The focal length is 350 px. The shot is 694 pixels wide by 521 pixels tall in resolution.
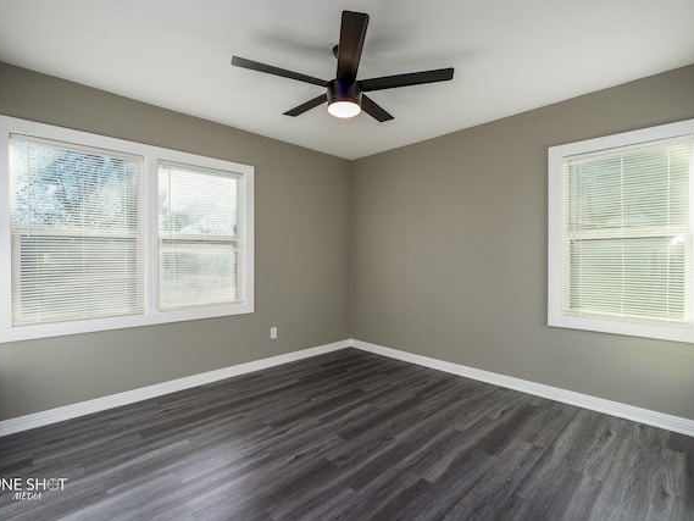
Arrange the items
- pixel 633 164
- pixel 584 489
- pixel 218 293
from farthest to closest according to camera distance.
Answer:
pixel 218 293
pixel 633 164
pixel 584 489

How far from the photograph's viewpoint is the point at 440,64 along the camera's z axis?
2.57m

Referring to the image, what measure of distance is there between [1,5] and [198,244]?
2105 mm

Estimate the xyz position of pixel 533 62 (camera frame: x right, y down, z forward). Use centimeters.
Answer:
(135, -142, 251)

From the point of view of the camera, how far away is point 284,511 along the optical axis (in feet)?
6.01

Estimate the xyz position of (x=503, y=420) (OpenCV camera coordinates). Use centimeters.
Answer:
(125, 128, 280)

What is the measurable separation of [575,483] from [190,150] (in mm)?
4041

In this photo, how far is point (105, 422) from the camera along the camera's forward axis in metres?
2.82

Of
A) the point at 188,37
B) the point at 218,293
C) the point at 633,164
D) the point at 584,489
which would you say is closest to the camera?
the point at 584,489

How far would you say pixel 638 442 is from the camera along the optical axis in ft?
7.98

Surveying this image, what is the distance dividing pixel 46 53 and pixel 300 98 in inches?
70.1

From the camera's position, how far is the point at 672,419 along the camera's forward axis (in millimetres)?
2570

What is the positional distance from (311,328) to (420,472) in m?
2.66

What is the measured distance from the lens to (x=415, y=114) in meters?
3.42

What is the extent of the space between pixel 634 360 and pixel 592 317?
0.42 metres

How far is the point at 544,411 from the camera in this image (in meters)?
2.93

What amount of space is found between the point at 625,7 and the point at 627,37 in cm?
33

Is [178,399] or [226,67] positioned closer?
[226,67]

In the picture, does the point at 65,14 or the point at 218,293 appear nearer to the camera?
the point at 65,14

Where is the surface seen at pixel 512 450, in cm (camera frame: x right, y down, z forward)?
(112, 129, 236)

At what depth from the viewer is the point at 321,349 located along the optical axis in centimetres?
470

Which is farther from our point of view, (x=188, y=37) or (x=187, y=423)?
(x=187, y=423)

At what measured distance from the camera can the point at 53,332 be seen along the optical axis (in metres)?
2.84
